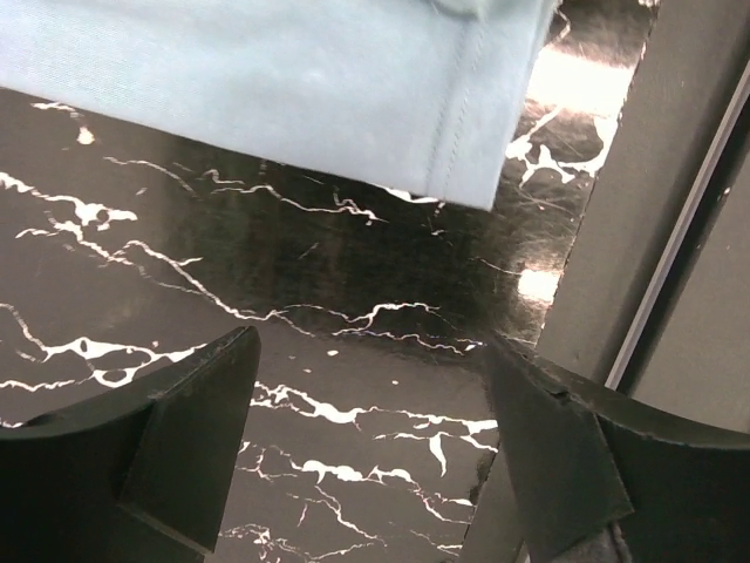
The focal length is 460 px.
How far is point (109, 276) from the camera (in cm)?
20.2
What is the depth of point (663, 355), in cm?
18.0
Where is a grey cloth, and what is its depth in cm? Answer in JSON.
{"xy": [396, 94], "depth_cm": 16.2}
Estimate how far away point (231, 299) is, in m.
0.198
